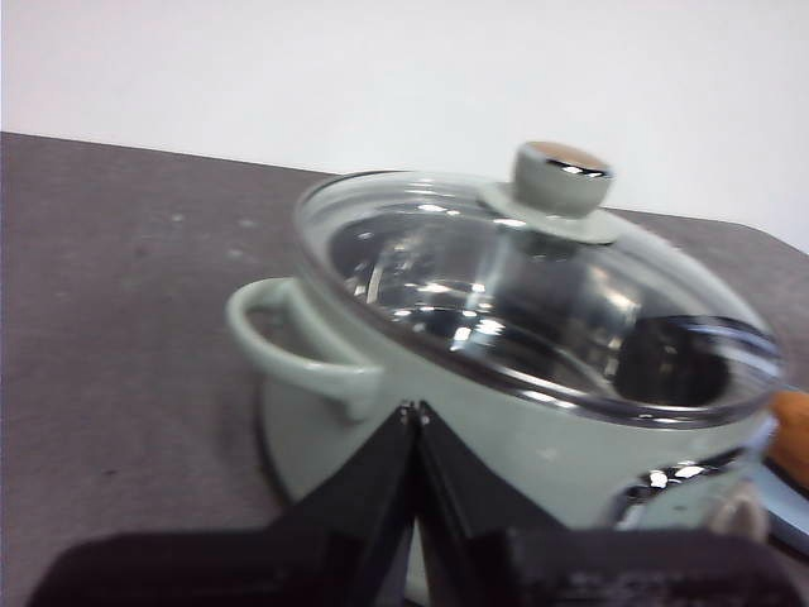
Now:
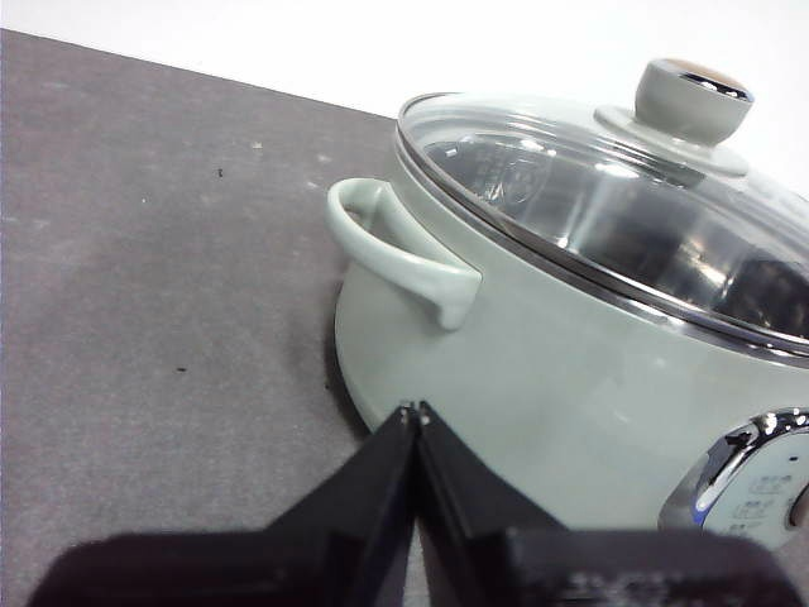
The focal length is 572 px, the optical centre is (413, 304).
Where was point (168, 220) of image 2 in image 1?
[89, 312]
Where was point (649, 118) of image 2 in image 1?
[525, 198]
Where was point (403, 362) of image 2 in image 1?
[324, 449]
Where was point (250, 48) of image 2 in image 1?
[165, 116]
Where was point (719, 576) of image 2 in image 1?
on the gripper
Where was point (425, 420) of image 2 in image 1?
on the gripper
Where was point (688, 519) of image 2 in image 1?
hidden
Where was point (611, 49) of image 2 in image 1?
[515, 90]
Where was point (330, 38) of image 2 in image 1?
[244, 100]
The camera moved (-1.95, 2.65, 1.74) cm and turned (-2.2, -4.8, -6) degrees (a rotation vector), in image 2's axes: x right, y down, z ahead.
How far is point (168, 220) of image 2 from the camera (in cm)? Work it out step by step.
In image 1: (89, 312)
Lens distortion: small
Corrected for the turn = (89, 312) rotated by (2.2, 4.8, 6) degrees = (151, 260)
Shift in y = 260 - 220 = 40 px
Pixels from centre = 260 - 304 = -44 px
Depth = (focal length * move down - pixels from centre * move ahead) / shift = (572 * 2.65 - (-44) * 1.74) / 40 = (1515.8 - (-76.56)) / 40 = 1592.36 / 40 = 39.8 cm
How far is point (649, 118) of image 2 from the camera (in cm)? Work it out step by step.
In image 1: (525, 198)
Lens distortion: small
Corrected for the turn = (525, 198) rotated by (2.2, 4.8, 6) degrees = (589, 188)
Shift in y = 188 - 118 = 70 px
Pixels from centre = 188 - 304 = -116 px
Depth = (focal length * move down - pixels from centre * move ahead) / shift = (572 * 2.65 - (-116) * 1.74) / 70 = (1515.8 - (-201.84)) / 70 = 1717.64 / 70 = 24.5 cm
